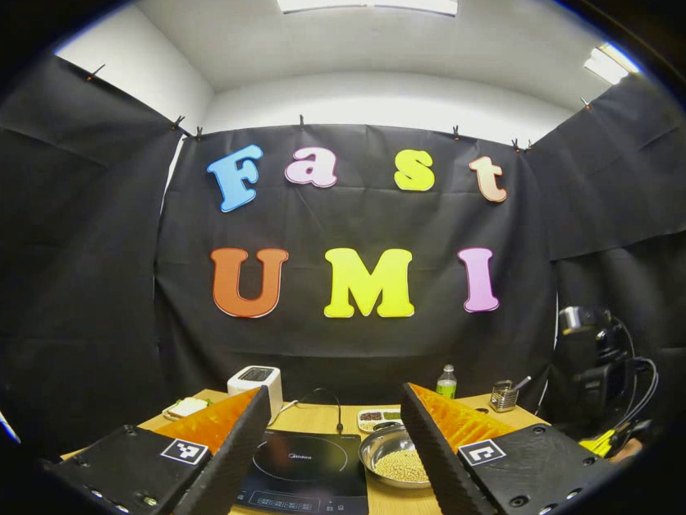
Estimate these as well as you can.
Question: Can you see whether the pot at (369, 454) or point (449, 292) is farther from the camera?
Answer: point (449, 292)

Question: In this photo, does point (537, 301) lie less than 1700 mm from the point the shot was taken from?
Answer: yes

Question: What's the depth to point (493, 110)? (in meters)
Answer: 1.273 m

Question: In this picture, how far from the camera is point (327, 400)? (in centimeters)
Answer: 84.5 cm

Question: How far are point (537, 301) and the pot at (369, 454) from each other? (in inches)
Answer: 37.3 in

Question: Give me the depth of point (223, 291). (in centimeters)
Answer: 93.6 cm

